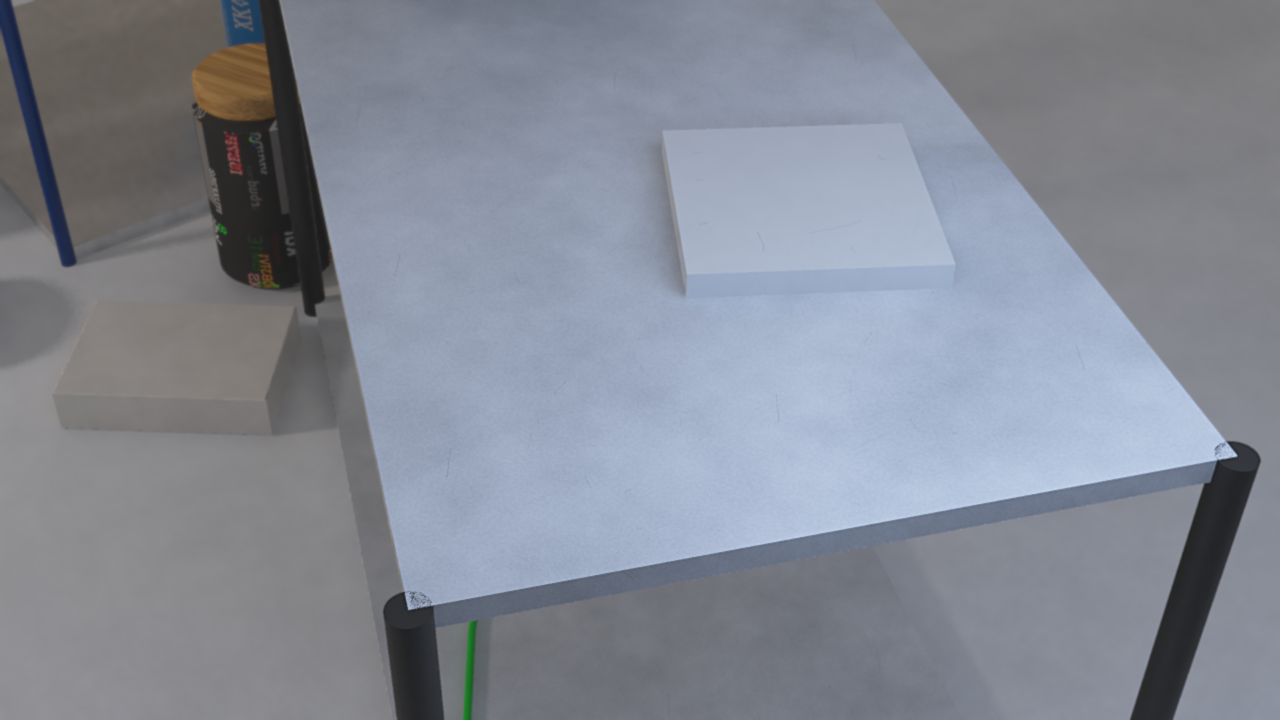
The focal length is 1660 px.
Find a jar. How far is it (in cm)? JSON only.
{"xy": [249, 169], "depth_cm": 90.8}
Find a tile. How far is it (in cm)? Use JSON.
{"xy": [802, 211], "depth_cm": 55.4}
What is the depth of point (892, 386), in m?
0.499
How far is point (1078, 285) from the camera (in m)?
0.539
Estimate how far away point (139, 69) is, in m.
1.146
